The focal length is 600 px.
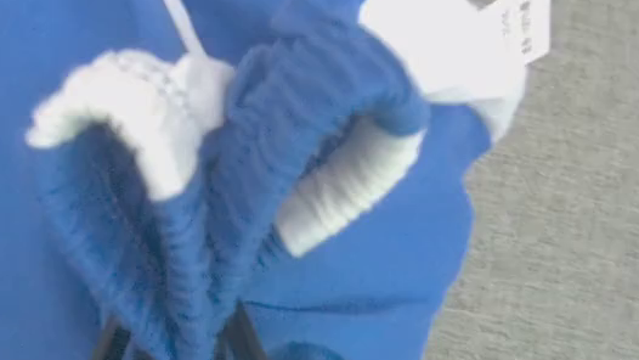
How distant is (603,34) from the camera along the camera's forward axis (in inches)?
7.29

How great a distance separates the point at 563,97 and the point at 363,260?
9.4 centimetres

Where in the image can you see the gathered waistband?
(301,96)

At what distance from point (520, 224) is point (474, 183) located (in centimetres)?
1.6

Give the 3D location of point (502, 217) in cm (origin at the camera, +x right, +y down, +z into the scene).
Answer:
(4.6, 1.0, 17.4)

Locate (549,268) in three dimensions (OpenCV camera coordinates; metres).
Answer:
(0.058, 0.024, 0.175)

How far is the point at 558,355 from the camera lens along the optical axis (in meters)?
0.174

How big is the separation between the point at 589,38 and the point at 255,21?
91mm

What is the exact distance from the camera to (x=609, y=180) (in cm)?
18.1

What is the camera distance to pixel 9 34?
13.9 centimetres

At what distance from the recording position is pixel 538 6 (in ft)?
0.597

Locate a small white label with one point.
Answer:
[527, 17]

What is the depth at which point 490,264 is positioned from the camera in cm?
17.2

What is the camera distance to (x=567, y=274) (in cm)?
17.6

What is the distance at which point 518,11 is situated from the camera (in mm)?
180

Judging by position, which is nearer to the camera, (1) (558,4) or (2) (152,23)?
(2) (152,23)

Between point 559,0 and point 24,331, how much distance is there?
16.3 centimetres

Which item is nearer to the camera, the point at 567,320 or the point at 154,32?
the point at 154,32
